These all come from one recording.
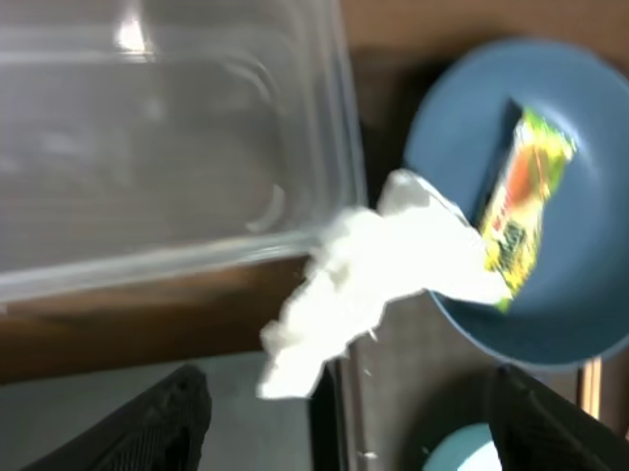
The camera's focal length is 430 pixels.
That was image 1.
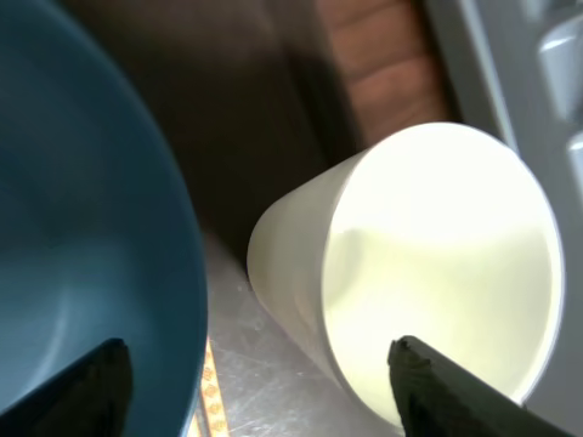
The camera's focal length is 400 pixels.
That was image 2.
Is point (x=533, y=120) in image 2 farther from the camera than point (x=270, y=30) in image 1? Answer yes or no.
No

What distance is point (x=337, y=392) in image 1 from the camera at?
26.3 centimeters

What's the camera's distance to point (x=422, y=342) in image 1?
27.8 centimeters

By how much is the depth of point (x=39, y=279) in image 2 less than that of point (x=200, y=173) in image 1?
12.4 centimeters

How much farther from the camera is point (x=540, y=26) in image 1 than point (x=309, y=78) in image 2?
14.1 centimeters

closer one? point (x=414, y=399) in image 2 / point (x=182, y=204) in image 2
Point (x=414, y=399) in image 2

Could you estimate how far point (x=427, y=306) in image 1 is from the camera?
28.0 centimeters

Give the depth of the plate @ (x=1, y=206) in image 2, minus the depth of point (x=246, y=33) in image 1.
-14.0 centimeters

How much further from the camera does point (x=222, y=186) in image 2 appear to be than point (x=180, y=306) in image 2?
4.4 centimeters

